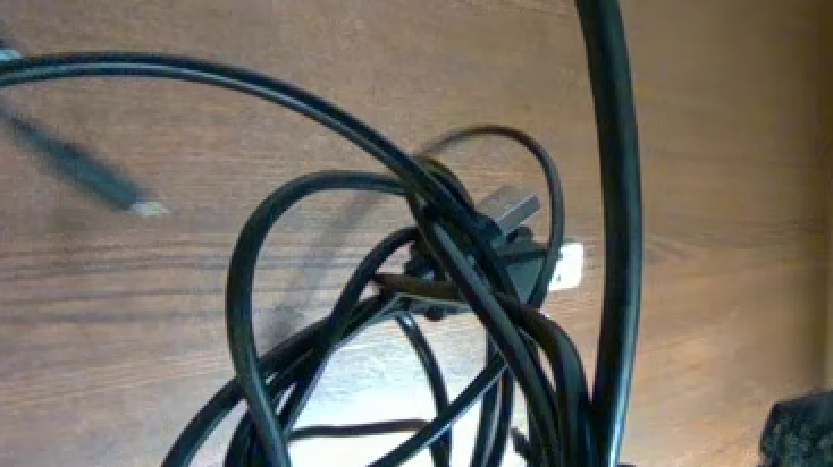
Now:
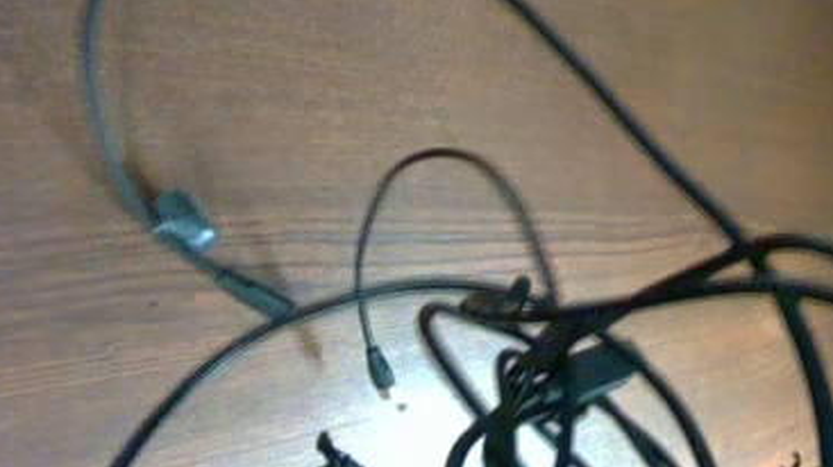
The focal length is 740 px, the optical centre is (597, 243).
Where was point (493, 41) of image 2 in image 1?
[393, 55]
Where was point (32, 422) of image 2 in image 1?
out of view
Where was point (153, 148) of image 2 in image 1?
out of view
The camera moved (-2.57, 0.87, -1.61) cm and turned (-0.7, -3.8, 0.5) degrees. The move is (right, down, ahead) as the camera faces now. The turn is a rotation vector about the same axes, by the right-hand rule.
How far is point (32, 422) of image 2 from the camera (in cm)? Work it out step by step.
Match in image 1: out of view, so can't triangulate
Depth by eye: about 26.7 cm
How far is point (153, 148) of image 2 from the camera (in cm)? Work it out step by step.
Match in image 1: out of view, so can't triangulate
Depth by eye: about 29.0 cm
